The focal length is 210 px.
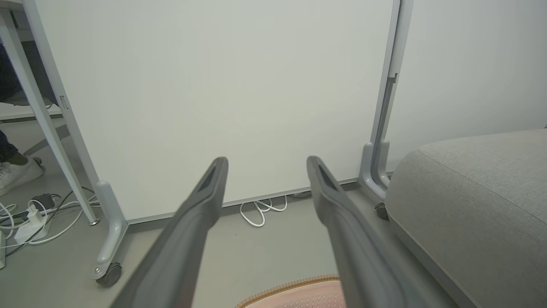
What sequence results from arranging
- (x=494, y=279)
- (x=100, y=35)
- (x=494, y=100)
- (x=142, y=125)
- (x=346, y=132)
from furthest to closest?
(x=494, y=100)
(x=346, y=132)
(x=142, y=125)
(x=100, y=35)
(x=494, y=279)

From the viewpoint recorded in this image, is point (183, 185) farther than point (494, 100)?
No

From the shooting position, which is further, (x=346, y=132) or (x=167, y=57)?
(x=346, y=132)

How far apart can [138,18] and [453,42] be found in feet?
3.360

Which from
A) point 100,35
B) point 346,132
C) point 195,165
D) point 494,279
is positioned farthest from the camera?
point 346,132

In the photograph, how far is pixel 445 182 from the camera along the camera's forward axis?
1.527 ft

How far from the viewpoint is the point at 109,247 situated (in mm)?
612

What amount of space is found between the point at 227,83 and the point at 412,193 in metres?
0.597

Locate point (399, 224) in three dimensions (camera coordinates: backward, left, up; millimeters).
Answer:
(-598, -368, -228)

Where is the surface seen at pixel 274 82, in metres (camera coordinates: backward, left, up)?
(-0.646, -0.004, 0.199)

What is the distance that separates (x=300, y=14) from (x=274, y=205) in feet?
2.260

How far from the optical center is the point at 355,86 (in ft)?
2.362

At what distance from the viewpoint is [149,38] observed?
0.521m

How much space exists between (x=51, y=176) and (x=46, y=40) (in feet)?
3.477

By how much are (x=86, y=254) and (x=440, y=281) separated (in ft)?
3.513

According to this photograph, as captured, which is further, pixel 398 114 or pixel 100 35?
pixel 398 114

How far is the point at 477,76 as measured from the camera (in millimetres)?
826

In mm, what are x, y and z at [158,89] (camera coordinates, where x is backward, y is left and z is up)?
(-573, 320, 159)

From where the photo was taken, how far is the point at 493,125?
0.978 m

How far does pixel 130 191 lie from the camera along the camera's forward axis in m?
0.670

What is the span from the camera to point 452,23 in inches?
27.78

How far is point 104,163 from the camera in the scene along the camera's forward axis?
24.23 inches

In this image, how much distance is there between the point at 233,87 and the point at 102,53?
33.6cm
